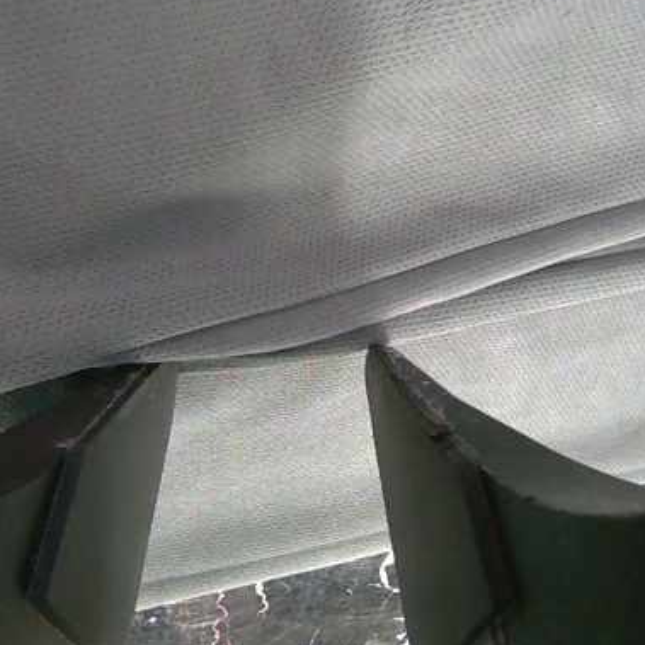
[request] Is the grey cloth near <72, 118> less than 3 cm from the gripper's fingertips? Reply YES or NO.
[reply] NO
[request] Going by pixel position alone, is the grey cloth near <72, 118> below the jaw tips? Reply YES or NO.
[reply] NO
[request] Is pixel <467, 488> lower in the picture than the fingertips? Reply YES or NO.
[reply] YES
